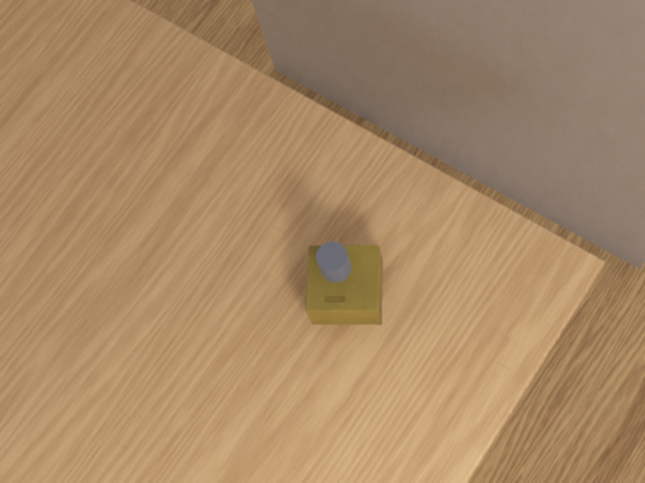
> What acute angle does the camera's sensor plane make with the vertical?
67 deg
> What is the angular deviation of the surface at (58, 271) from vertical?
90 deg
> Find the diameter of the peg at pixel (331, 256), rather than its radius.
1.2 inches
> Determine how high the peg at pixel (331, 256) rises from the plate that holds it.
1.4 inches
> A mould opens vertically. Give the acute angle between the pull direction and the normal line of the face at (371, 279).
0 deg
